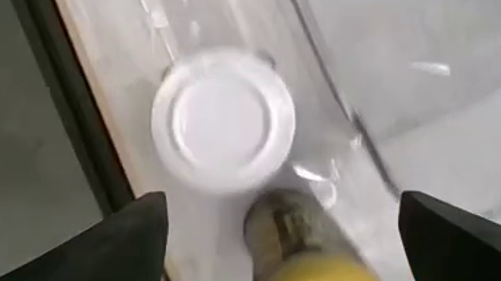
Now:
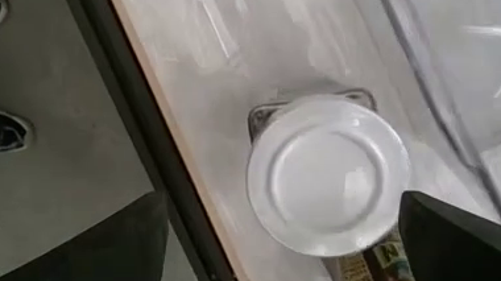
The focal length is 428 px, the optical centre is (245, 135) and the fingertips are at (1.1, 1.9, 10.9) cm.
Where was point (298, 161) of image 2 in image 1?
[197, 103]
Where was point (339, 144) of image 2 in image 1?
[234, 89]
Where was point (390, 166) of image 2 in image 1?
[278, 110]
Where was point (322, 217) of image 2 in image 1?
[219, 152]
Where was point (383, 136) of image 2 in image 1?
[272, 84]
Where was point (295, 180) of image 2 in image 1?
[195, 121]
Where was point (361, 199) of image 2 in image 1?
[254, 138]
